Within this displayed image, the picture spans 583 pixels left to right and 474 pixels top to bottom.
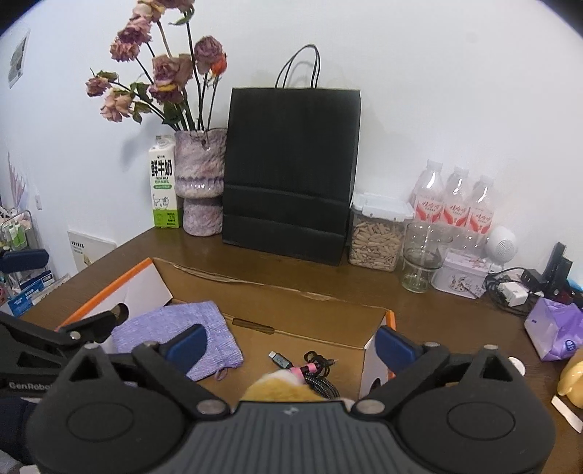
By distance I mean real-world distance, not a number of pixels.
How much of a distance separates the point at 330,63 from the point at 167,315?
1.832 ft

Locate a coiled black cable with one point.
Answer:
(321, 366)

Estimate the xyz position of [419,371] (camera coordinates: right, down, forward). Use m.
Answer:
(0.038, 0.032, 0.070)

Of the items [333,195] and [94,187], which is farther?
[94,187]

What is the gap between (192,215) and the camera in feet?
1.93

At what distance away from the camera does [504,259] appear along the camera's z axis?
46.2cm

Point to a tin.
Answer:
(463, 273)

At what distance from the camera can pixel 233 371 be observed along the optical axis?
0.948ft

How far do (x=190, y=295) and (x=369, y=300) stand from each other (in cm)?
28.3

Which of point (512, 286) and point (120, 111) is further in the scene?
point (512, 286)

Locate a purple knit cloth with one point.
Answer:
(174, 328)

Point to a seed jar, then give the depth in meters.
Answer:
(377, 237), 0.490 meters

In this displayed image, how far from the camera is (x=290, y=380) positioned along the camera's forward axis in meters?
0.20

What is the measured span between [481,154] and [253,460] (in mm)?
635

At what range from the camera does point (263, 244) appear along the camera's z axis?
558mm

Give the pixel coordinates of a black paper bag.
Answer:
(292,174)

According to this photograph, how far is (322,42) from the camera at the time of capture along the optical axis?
1.423 feet

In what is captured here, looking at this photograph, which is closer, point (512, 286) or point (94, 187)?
point (512, 286)

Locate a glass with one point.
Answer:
(418, 255)

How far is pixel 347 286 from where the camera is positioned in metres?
0.47

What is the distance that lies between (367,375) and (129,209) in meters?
0.88

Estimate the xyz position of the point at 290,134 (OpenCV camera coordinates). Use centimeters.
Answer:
(-0.2, -23.4, 45.3)

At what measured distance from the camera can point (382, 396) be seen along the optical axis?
0.06m
